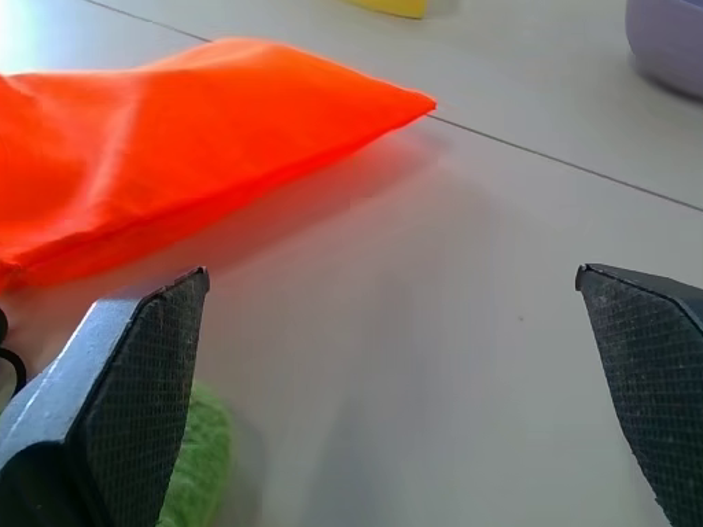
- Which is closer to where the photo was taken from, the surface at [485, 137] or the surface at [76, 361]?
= surface at [76, 361]
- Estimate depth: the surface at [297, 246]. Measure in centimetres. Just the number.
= 21.8
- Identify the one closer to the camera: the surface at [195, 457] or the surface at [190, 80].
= surface at [195, 457]
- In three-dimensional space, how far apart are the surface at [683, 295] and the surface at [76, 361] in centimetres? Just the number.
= 8.2
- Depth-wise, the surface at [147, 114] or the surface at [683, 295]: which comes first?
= surface at [683, 295]
